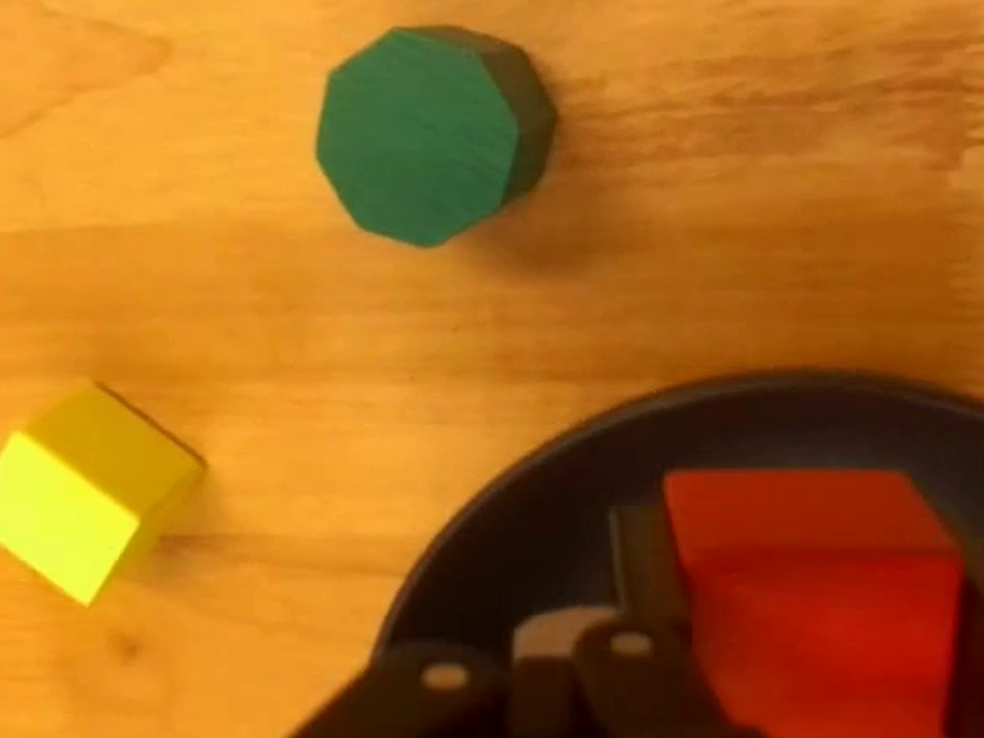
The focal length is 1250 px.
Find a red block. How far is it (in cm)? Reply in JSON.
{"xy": [817, 554], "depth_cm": 14.7}
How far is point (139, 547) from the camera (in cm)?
29.4
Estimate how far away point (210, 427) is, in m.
0.30
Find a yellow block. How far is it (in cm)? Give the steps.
Location: (87, 486)
Endpoints: (27, 564), (137, 414)
Apparent size = sqrt((137 - 27)^2 + (564 - 414)^2) = 186 px
True size: about 4.2 cm
Depth = focal length * true size / apparent size = 1250 * 4.2 / 186 = 28.2 cm
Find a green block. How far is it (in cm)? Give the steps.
Location: (438, 115)
Endpoints: (380, 38), (485, 218)
Apparent size = sqrt((485 - 380)^2 + (218 - 38)^2) = 208 px
True size: about 3.7 cm
Depth = focal length * true size / apparent size = 1250 * 3.7 / 208 = 22.2 cm
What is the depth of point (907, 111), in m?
0.25
